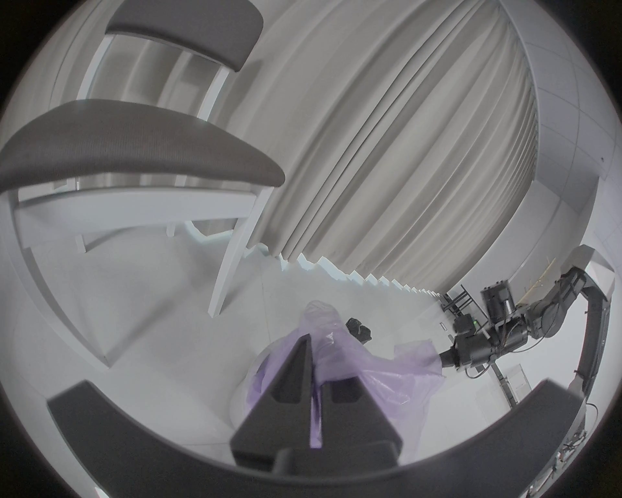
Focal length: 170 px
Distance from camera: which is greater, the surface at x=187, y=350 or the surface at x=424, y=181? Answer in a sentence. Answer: Of the surface at x=187, y=350 and the surface at x=424, y=181, the more remote from the camera is the surface at x=424, y=181.
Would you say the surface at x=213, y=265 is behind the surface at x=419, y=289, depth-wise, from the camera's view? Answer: no
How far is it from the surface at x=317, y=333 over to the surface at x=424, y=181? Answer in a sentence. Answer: A string stretched from the surface at x=317, y=333 to the surface at x=424, y=181 would measure 96.6cm.
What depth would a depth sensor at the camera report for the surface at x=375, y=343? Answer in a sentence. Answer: The depth at the surface at x=375, y=343 is 72.7cm.
